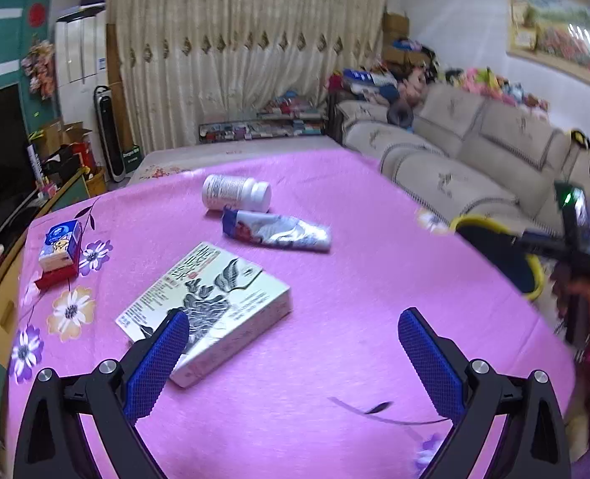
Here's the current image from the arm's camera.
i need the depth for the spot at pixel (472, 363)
0.063 meters
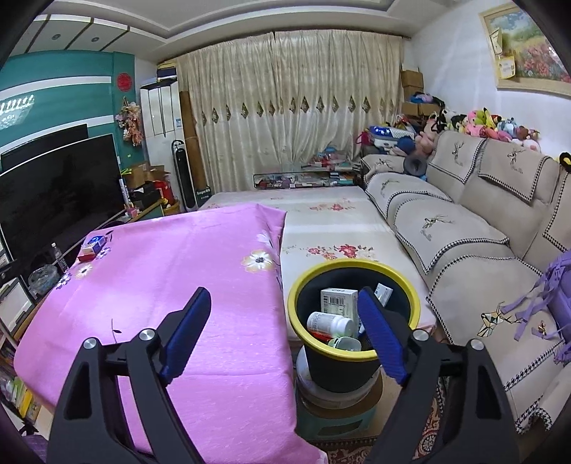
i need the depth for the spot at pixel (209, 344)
0.243 meters
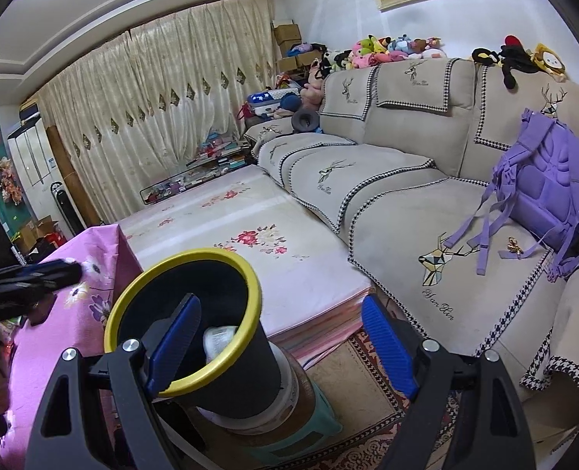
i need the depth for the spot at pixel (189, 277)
0.352 meters
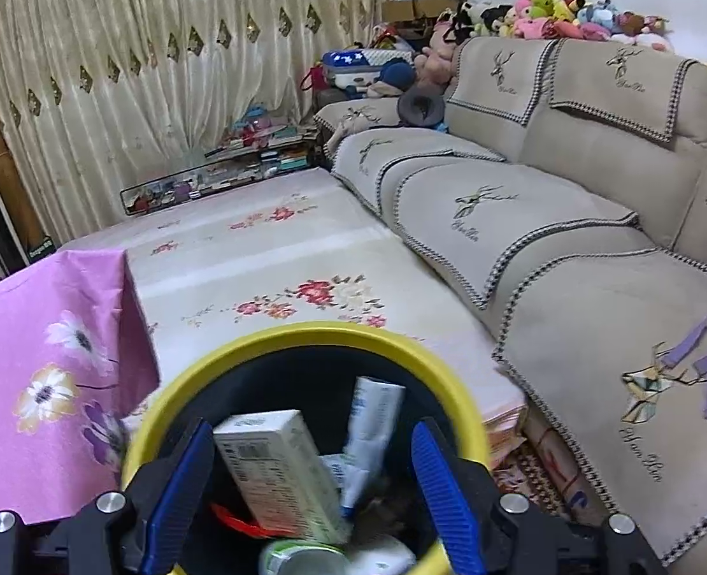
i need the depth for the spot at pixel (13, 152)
1.854 meters
